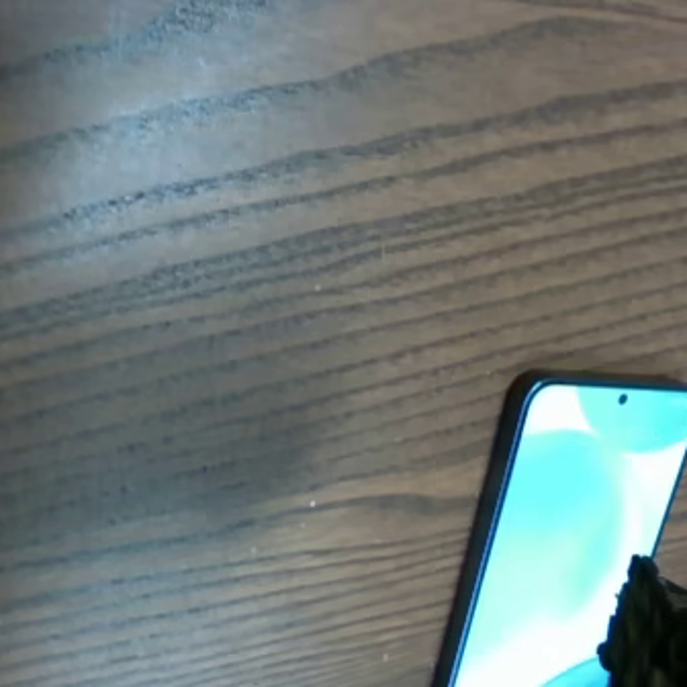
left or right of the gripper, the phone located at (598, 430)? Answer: right
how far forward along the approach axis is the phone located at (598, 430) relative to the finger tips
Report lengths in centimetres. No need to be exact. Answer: 10
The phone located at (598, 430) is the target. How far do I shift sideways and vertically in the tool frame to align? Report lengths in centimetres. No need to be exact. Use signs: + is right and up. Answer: 9, -3
